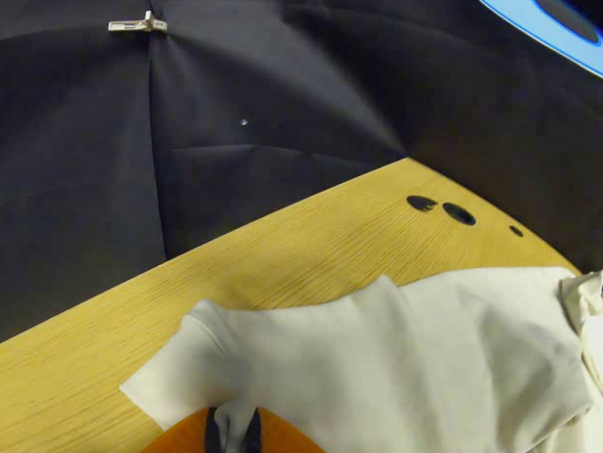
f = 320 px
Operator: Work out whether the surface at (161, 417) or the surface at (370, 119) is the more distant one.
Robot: The surface at (370, 119)
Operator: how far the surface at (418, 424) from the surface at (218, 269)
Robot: 19.4 cm
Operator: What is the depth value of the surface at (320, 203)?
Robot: 35.1 cm
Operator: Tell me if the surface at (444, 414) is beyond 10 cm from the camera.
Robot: Yes
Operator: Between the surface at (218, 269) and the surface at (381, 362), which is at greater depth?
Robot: The surface at (218, 269)
